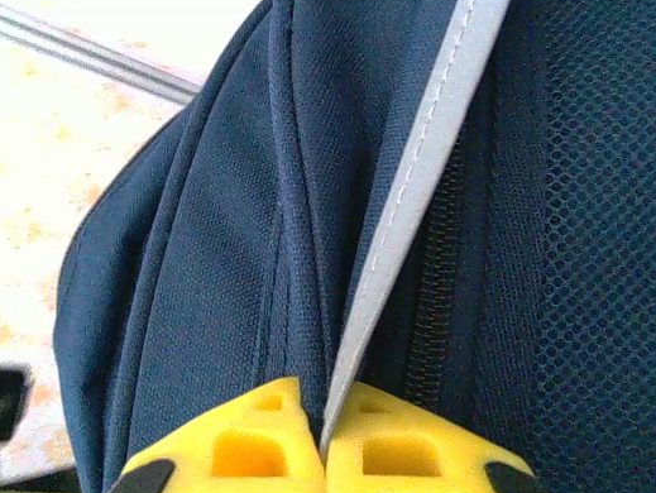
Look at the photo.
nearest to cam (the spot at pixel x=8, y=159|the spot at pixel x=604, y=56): The spot at pixel x=604, y=56.
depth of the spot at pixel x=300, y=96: 94 mm.
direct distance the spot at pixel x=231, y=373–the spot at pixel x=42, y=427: 722 mm.
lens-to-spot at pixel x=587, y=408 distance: 93 mm.
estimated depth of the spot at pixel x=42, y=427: 688 mm.
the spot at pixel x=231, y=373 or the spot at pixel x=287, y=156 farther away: The spot at pixel x=231, y=373.
